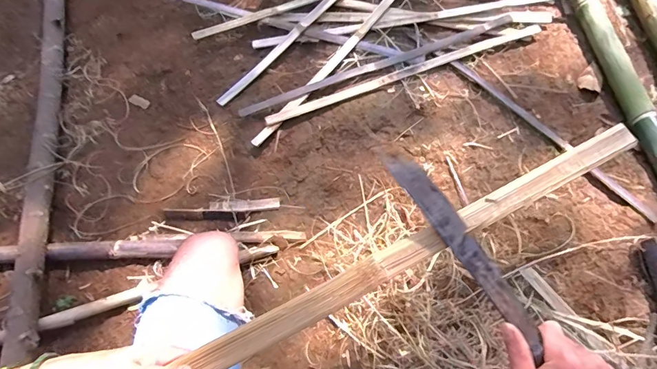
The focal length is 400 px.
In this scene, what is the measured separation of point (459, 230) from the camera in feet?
1.402

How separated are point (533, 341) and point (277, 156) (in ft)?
2.683

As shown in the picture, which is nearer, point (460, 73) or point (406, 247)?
point (406, 247)

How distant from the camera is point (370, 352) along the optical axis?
85.3cm

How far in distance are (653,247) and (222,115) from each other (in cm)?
111.0

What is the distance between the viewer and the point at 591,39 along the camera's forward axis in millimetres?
1198

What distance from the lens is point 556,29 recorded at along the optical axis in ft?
4.160

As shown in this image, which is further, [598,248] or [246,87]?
[246,87]

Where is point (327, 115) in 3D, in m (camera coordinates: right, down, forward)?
(-0.003, -0.197, 1.144)

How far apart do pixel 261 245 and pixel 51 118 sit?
76.7cm

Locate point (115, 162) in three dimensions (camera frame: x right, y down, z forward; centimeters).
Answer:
(-59.8, -6.1, 112.8)

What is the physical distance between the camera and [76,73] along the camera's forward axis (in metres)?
1.274

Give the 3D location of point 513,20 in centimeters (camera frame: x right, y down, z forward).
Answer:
(57.8, -51.1, 125.6)

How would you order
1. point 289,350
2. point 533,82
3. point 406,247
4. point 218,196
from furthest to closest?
point 533,82, point 218,196, point 289,350, point 406,247

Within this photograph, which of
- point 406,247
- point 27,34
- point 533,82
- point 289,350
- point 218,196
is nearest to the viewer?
point 406,247

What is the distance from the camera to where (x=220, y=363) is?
0.405 meters

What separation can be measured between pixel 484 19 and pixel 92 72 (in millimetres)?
1263

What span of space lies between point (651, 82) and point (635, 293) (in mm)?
666

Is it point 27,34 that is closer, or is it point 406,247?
point 406,247

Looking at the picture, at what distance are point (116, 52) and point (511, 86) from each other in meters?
1.279

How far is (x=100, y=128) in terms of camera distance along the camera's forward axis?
3.883 ft

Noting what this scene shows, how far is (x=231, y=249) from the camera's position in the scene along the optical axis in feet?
2.272

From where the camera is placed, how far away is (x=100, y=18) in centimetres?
144.7
